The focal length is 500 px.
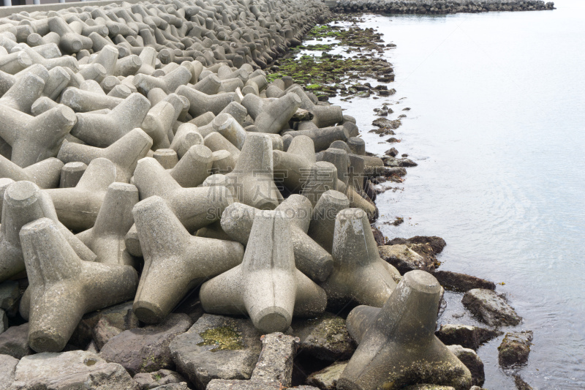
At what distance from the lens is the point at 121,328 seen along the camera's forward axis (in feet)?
7.98

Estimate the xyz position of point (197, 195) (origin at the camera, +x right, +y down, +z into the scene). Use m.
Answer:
(-0.57, 0.00, 2.98)

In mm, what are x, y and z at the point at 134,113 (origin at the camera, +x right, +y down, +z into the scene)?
(-1266, -655, 3973)

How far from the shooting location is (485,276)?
3.56 m

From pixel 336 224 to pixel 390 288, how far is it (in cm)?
45

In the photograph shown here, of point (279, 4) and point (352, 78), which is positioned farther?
point (279, 4)

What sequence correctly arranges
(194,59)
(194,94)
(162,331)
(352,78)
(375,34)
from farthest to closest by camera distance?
1. (375,34)
2. (352,78)
3. (194,59)
4. (194,94)
5. (162,331)

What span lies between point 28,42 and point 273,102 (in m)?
3.01

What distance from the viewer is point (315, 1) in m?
24.8

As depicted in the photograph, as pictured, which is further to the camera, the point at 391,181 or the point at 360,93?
the point at 360,93

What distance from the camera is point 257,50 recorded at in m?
10.7

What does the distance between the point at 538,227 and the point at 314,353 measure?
9.65 ft

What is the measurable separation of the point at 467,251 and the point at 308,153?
59.8 inches

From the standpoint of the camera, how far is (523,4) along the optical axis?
2702 cm

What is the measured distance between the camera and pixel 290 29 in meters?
14.2

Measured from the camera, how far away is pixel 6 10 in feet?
24.2

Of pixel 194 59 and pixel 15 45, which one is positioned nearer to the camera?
pixel 15 45

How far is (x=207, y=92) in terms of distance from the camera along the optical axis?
5781 mm

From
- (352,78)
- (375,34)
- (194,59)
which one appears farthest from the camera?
(375,34)

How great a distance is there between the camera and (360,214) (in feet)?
9.08

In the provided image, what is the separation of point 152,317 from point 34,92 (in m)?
2.60

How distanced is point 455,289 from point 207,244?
172 centimetres

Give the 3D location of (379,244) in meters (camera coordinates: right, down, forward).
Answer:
(0.66, 0.38, 3.75)
